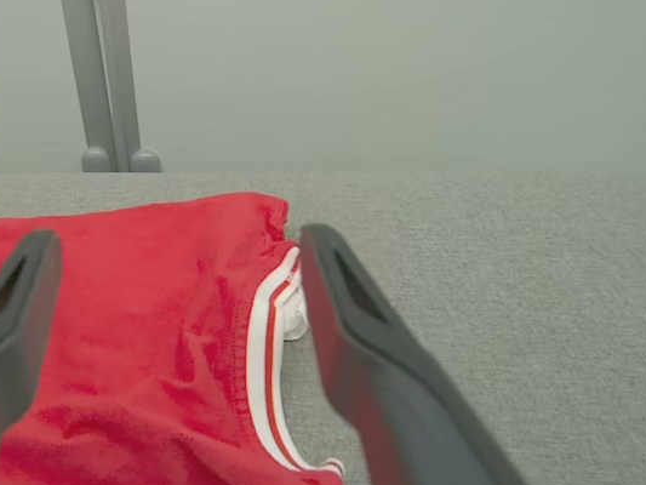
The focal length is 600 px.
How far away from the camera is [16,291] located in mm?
83

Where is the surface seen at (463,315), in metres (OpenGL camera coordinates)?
(0.068, -0.037, -0.335)

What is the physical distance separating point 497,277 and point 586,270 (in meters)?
0.050

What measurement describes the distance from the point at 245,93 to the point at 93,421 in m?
0.559

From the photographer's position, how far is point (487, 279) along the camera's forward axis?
363 mm

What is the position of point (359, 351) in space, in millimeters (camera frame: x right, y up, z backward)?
(5, -15, -88)

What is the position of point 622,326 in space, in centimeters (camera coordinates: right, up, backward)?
(14.1, -4.0, -34.1)

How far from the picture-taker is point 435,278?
0.357m

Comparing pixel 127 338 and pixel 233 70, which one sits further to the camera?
pixel 233 70

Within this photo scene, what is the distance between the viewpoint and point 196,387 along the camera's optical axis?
243 mm

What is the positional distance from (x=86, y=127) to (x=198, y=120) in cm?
15.2

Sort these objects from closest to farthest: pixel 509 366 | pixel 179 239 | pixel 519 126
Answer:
pixel 509 366, pixel 179 239, pixel 519 126

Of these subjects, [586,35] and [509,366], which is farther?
[586,35]

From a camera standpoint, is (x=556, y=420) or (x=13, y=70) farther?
(x=13, y=70)

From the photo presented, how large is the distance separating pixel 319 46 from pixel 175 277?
0.464 metres

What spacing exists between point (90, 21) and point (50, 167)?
0.219m

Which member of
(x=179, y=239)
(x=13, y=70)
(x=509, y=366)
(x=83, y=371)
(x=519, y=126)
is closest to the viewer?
(x=83, y=371)

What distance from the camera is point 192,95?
0.715 meters

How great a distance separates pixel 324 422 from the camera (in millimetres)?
267

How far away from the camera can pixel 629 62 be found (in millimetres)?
750

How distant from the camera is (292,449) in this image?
252mm

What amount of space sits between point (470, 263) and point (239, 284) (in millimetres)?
147

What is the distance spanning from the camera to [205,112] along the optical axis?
73.0cm
